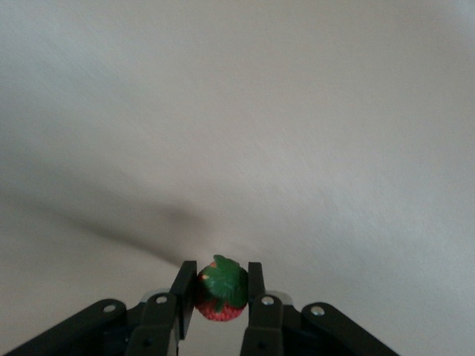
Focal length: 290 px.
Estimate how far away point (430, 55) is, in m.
0.217
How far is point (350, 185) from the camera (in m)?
0.217
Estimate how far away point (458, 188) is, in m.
0.234
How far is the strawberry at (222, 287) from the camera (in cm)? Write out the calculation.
Actual size ~ 2.9 cm
Edges: (219, 320), (225, 258)
Size in the image = sqrt((225 - 219)**2 + (320 - 258)**2) = 62 px
Depth = focal length * actual size / size in the image = 290 * 2.9 / 62 = 13.6 cm
